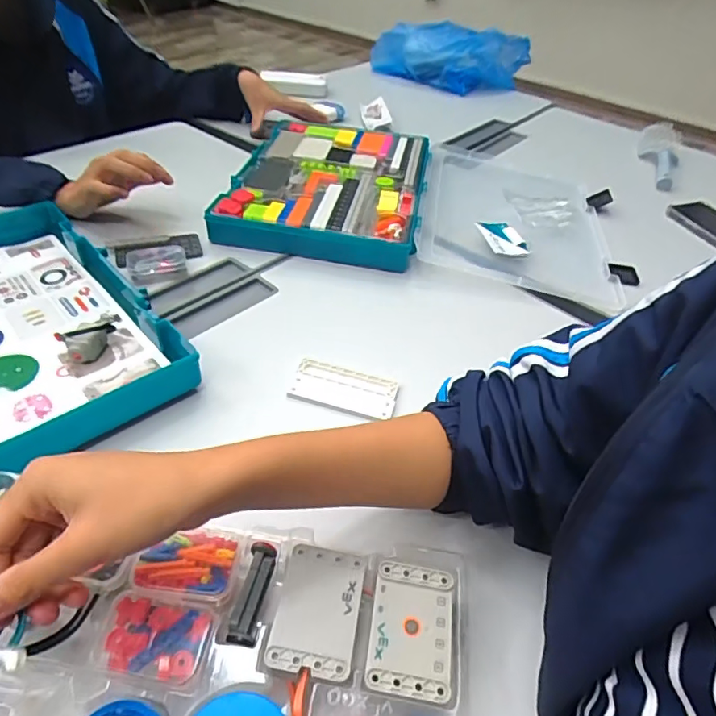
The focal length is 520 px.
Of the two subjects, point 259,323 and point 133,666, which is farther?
point 259,323

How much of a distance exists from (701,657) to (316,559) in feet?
0.723

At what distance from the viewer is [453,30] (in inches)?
44.83

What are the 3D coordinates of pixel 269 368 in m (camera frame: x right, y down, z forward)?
(-0.093, 0.011, 0.547)

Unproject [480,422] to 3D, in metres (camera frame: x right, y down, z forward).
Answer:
(0.084, 0.044, 0.352)

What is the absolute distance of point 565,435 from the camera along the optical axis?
12.76 inches

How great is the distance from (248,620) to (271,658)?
2.9 cm

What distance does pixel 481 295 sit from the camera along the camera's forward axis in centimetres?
61.7

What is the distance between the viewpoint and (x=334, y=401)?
0.481m

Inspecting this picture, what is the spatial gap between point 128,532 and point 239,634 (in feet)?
0.336

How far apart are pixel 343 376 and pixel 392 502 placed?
0.171 meters

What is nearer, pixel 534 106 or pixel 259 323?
pixel 259 323

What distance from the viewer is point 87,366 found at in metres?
0.479

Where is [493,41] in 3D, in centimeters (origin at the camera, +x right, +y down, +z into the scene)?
(29.3, -68.8, 112.2)

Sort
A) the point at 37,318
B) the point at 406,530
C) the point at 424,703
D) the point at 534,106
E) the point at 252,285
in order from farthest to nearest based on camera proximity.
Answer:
the point at 534,106
the point at 252,285
the point at 37,318
the point at 406,530
the point at 424,703

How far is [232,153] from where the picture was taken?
892 millimetres

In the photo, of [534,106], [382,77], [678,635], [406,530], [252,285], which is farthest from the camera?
[382,77]

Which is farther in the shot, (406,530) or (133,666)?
(406,530)

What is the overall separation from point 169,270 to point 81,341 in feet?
0.495

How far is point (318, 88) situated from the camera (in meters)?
1.074

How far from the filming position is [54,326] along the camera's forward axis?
0.521 metres

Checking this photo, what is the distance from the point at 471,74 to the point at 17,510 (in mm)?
1188

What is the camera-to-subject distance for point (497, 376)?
37.3 cm
